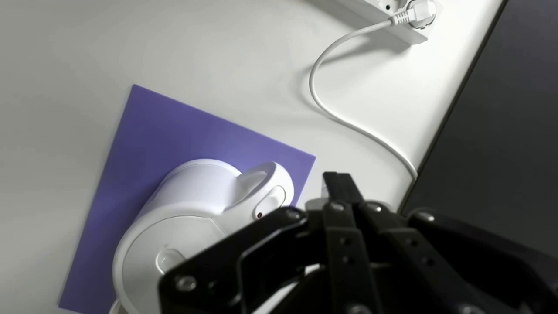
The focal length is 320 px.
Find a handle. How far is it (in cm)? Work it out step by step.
Location: (283, 176)
Opposite edges: (225, 208), (290, 176)
Size in pixels = √((290 - 225)² + (208 - 176)²) = 72 px
Actual size ≈ 7.0 cm
Depth = focal length · actual size / size in pixels = 320 · 7.0 / 72 = 31.1 cm
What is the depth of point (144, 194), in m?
0.429
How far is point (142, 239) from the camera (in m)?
0.258
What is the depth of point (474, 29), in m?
0.448
